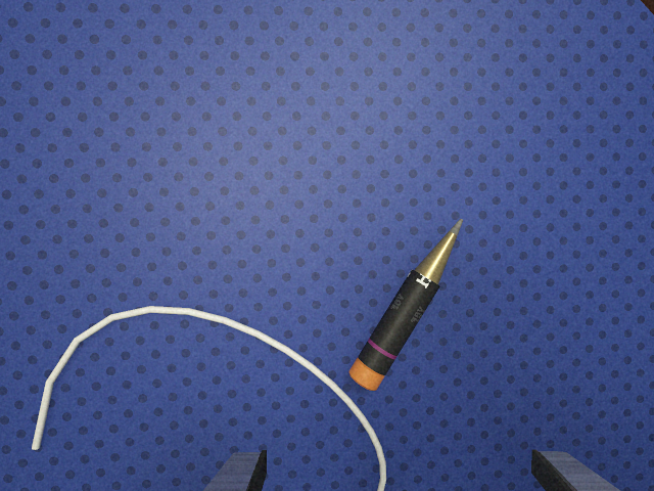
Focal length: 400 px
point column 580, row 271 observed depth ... 22.0cm.
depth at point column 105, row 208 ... 21.2cm.
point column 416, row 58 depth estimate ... 21.3cm.
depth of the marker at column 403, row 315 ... 20.1cm.
